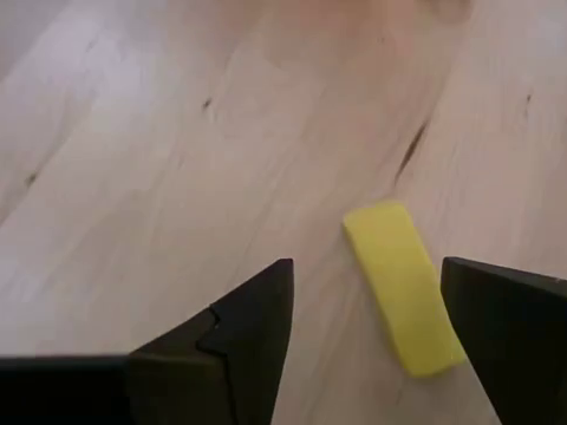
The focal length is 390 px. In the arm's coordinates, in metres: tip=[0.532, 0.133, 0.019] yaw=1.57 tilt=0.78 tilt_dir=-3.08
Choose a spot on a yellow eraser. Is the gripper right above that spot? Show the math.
Yellow eraser: at (391, 254)
Going straight down, the gripper lands at: (372, 291)
Error right in the picture ≈ 0.007 m
Error up in the picture ≈ 0.012 m
Picture right, in the arm's axes = (cos(yaw), sin(yaw)) = (cos(1.57), sin(1.57)) = (0.001, 1.000)
Picture up, in the arm's axes = (-sin(yaw), cos(yaw)) = (-1.000, 0.001)
Move = error right × picture right + error up × picture up = 0.007 × (0.001, 1.000) + 0.012 × (-1.000, 0.001) = (-0.012, 0.007) m
New position = tip + move = (0.532, 0.133) + (-0.012, 0.007) = (0.520, 0.140) m
Distance to move = √((-0.012)² + 0.007²) = 0.014 m
Lined up (within 0.02 m)? 0.014 < 0.02, so yes
